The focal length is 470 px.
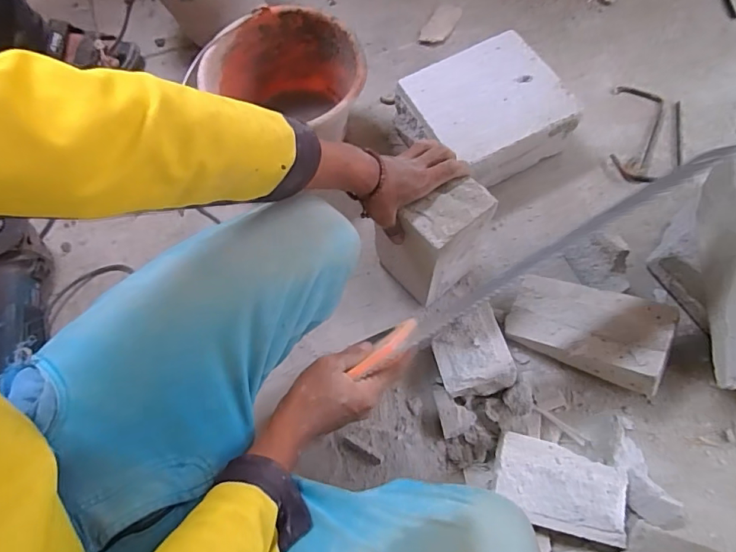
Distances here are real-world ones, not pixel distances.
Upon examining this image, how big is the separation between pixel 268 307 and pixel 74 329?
0.570ft

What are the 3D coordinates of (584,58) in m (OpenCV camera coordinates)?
(0.399, -0.400, 0.878)

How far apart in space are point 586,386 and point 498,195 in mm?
330

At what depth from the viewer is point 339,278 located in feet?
1.532

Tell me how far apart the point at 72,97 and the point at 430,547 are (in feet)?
1.265

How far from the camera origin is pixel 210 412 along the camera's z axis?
1.365 feet

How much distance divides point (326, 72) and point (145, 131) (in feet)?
1.899

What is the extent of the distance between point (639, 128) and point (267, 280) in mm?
723

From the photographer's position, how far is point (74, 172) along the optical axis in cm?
27.1

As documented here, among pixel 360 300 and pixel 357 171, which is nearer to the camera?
pixel 357 171

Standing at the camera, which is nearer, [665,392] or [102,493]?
[102,493]

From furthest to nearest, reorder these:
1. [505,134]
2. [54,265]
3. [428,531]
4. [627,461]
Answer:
[54,265], [505,134], [627,461], [428,531]

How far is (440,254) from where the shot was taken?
0.550 m

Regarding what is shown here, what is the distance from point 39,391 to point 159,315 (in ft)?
0.364

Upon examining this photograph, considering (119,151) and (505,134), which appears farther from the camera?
(505,134)

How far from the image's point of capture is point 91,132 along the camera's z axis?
275mm

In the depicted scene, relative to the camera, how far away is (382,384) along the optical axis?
1.593ft

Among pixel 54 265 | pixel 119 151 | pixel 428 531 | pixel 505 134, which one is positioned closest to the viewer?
pixel 119 151

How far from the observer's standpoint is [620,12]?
918mm

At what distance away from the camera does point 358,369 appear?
19.27 inches

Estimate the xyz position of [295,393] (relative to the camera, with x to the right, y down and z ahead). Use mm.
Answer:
(-71, 115, 454)

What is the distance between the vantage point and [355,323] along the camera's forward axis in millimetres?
712

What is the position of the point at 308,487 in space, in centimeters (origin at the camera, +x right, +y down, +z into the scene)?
(-5.5, 19.5, 42.7)
